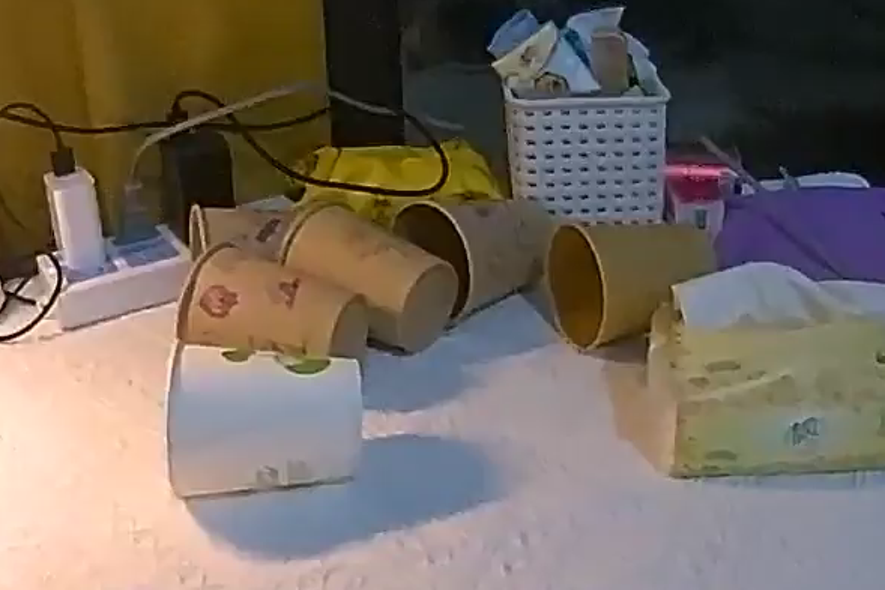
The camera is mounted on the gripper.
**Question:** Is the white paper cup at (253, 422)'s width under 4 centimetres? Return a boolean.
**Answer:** False

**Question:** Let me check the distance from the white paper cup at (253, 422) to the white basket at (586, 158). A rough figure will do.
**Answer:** Around 29 centimetres

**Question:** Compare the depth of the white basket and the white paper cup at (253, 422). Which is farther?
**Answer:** The white basket

